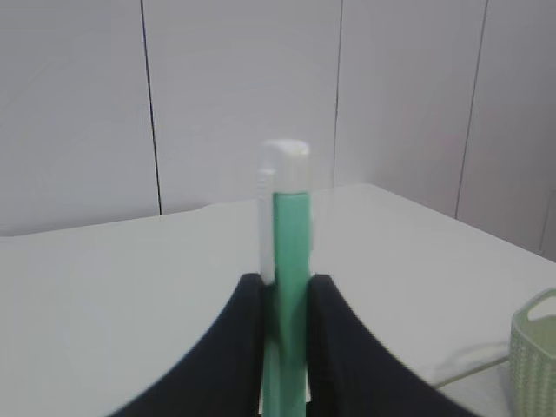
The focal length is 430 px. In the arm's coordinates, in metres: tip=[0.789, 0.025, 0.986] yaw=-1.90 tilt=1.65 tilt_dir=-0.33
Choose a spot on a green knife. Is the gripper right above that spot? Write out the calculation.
Green knife: at (291, 287)
Going straight down, the gripper lands at: (286, 307)
Error right in the image: about 0.001 m
Error up in the image: about -0.005 m, after correcting for the viewing angle (in raw pixels, the point is above the landing spot)
Image right, in the arm's axes = (cos(yaw), sin(yaw)) = (cos(-1.90), sin(-1.90)) = (-0.323, -0.946)
Image up, in the arm's axes = (-sin(yaw), cos(yaw)) = (0.946, -0.323)
Move = error right * image right + error up * image up = 0.001 * (-0.323, -0.946) + (-0.005) * (0.946, -0.323) = (-0.005, 0.001) m
Goal = tip + move = (0.789, 0.025) + (-0.005, 0.001) = (0.784, 0.026) m
Length of the move = sqrt((-0.005)^2 + 0.001^2) = 0.005 m
Lined up (within 0.02 m)? 0.005 < 0.02, so yes
